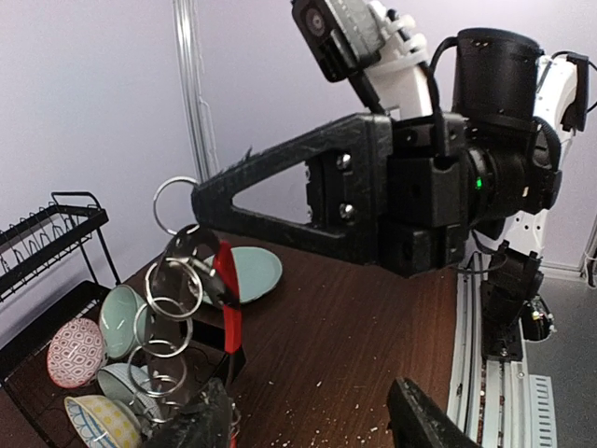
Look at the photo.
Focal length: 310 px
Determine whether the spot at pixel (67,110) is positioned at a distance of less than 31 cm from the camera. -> nope
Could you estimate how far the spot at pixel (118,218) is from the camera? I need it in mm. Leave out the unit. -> 626
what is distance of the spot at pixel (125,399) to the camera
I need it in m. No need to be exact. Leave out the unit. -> 0.31
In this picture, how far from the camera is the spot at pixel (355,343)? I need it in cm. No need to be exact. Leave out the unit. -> 47
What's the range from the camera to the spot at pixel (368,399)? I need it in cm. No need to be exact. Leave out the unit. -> 38
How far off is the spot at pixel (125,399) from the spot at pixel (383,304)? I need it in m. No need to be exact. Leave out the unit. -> 0.44
